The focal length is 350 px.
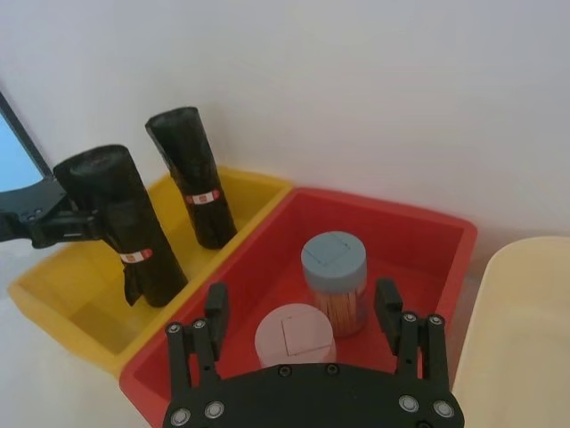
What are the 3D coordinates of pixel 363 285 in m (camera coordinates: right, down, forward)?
(0.058, 0.054, 0.265)

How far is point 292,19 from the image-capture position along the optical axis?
27.9cm

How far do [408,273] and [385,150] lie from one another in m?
0.119

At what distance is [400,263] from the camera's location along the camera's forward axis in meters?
0.335

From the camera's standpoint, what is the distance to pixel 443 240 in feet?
0.972

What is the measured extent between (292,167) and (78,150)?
0.459 meters

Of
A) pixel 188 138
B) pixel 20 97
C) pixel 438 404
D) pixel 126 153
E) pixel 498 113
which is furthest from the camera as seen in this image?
pixel 20 97

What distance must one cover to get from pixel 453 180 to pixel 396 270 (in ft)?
0.331

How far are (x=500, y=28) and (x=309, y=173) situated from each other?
199mm

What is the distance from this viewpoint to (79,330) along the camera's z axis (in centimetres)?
26.6

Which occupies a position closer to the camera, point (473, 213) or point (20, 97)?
point (473, 213)

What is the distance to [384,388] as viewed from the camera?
10.4cm

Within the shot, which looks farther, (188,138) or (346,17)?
(188,138)

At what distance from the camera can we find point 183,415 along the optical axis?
9.8 centimetres

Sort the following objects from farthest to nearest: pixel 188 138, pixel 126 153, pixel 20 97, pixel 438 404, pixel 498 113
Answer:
pixel 20 97 → pixel 188 138 → pixel 126 153 → pixel 498 113 → pixel 438 404

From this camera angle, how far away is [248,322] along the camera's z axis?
32.3cm

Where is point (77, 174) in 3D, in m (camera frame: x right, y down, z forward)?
(-0.163, -0.031, 0.270)

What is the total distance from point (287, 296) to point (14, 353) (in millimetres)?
276

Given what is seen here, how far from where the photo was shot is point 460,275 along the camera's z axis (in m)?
0.246

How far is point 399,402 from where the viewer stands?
0.100 metres

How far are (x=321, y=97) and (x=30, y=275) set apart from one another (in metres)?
0.317

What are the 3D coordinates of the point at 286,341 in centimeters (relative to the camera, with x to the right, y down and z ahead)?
(0.0, 7.8, 21.3)

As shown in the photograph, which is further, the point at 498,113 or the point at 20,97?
the point at 20,97
